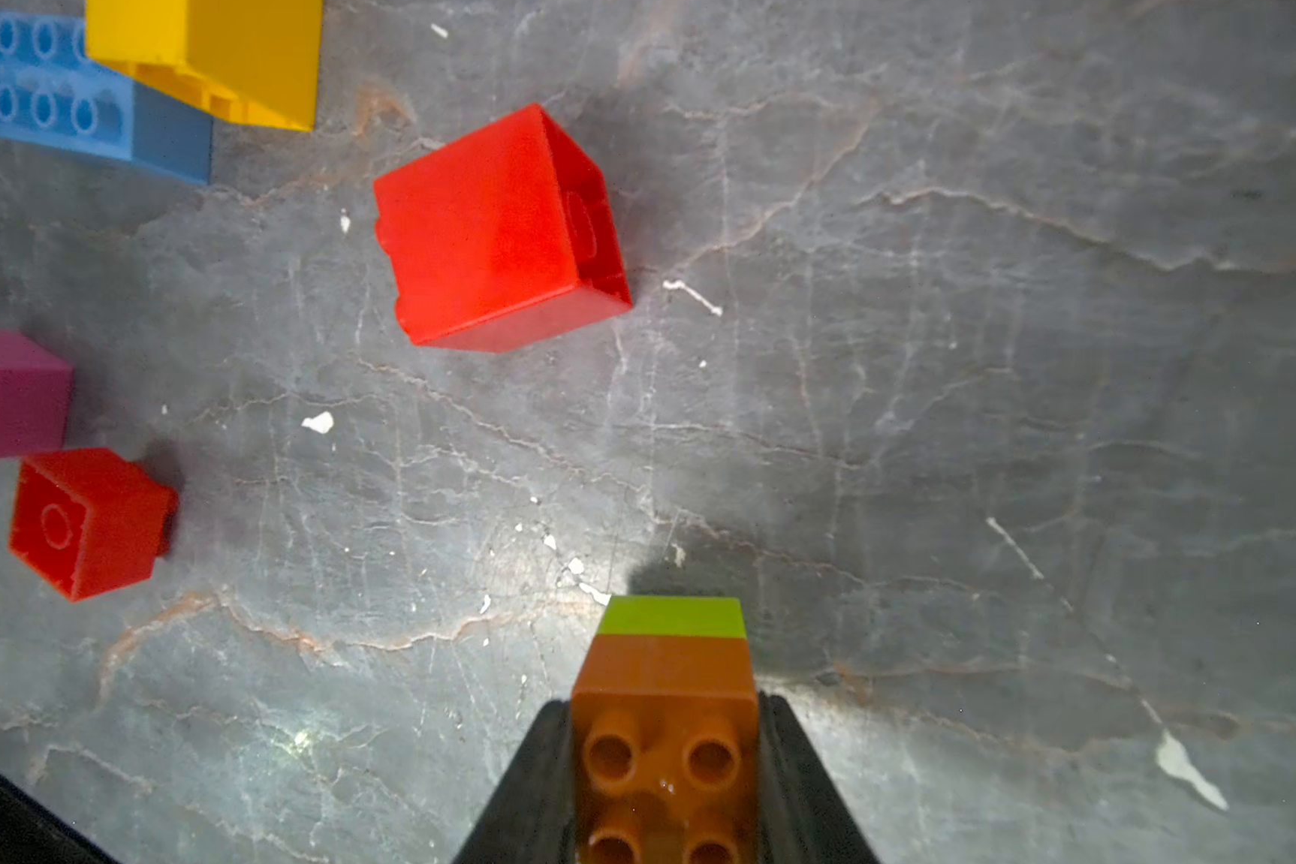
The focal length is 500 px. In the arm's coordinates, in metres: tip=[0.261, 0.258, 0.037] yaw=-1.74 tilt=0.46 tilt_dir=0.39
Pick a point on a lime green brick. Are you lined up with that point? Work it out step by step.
Lime green brick: pixel (673, 620)
Where the gripper would land: (666, 724)
Offset right in the picture: about -0.001 m
Offset up in the picture: about 0.013 m
Picture right, in the arm's axes = (cos(yaw), sin(yaw)) = (cos(-1.74), sin(-1.74)) = (-0.168, -0.986)
Picture up, in the arm's axes = (-sin(yaw), cos(yaw)) = (0.986, -0.168)
Move = offset right * picture right + offset up * picture up = -0.001 * (-0.168, -0.986) + 0.013 * (0.986, -0.168) = (0.013, -0.001) m
Goal = tip + move = (0.261, 0.258) + (0.013, -0.001) = (0.274, 0.257) m
Distance to move = sqrt(0.013^2 + (-0.001)^2) = 0.013 m
Lined up (within 0.02 m)? 0.013 < 0.02, so yes
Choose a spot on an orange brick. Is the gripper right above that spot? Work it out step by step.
Orange brick: pixel (666, 768)
Where the gripper would land: (666, 724)
Offset right in the picture: about 0.004 m
Offset up in the picture: about 0.002 m
Picture right, in the arm's axes = (cos(yaw), sin(yaw)) = (cos(-1.74), sin(-1.74)) = (-0.168, -0.986)
Picture up, in the arm's axes = (-sin(yaw), cos(yaw)) = (0.986, -0.168)
Move = offset right * picture right + offset up * picture up = 0.004 * (-0.168, -0.986) + 0.002 * (0.986, -0.168) = (0.001, -0.004) m
Goal = tip + move = (0.261, 0.258) + (0.001, -0.004) = (0.262, 0.254) m
Distance to move = sqrt(0.001^2 + (-0.004)^2) = 0.004 m
Lined up (within 0.02 m)? 0.004 < 0.02, so yes
